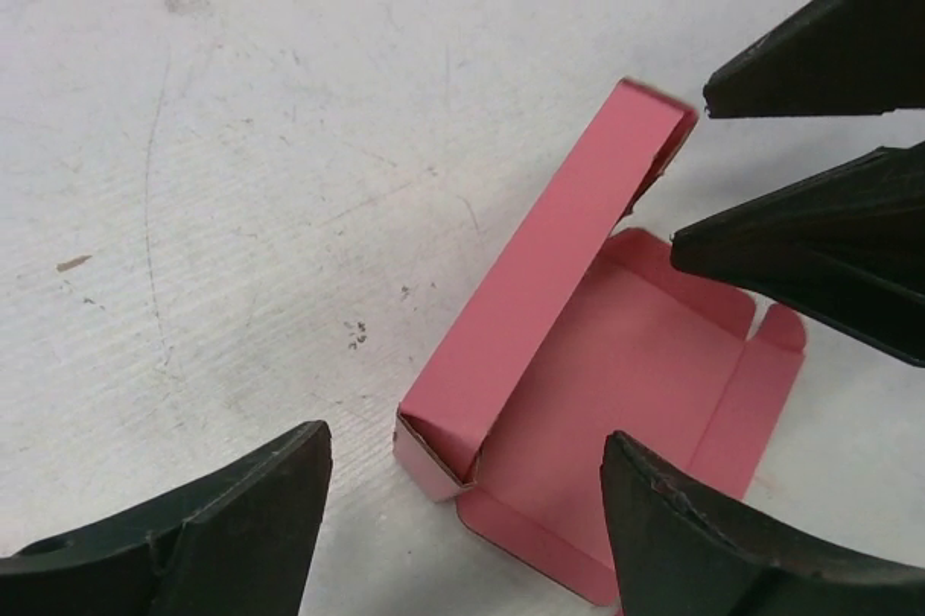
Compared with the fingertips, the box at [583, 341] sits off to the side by 4.5 centimeters to the right.
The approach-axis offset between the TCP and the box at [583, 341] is 8.7 centimeters.
